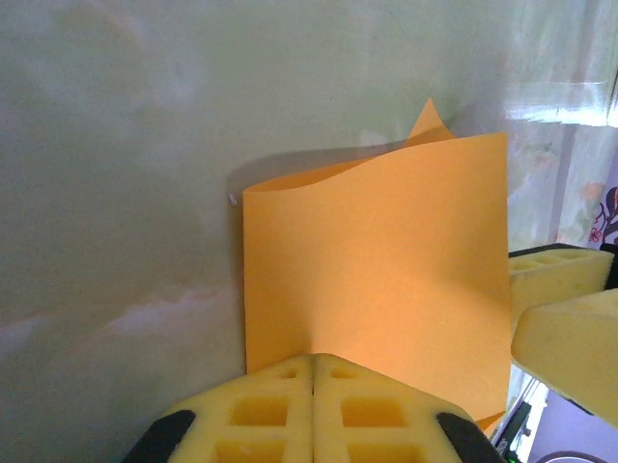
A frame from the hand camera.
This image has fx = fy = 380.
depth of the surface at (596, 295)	11cm.
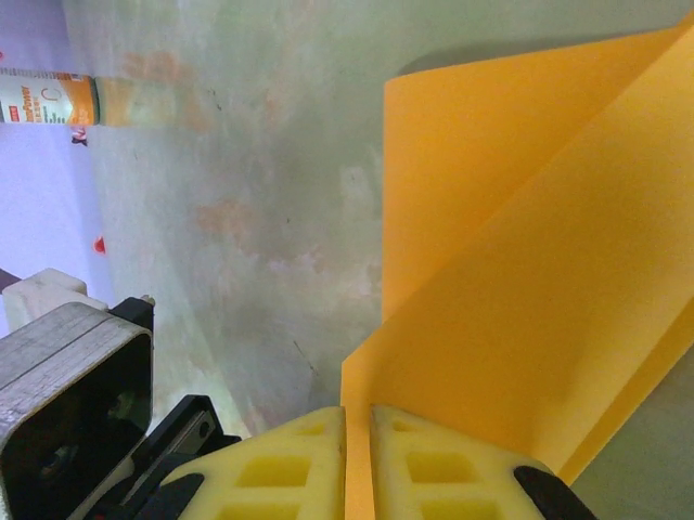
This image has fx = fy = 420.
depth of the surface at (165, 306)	33cm.
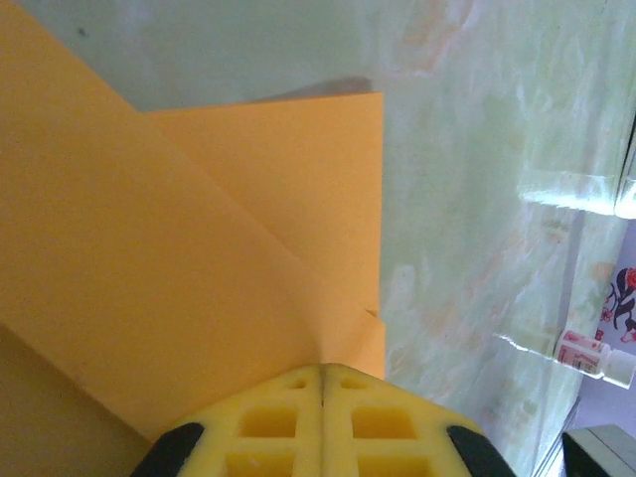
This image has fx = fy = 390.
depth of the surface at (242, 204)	7cm.
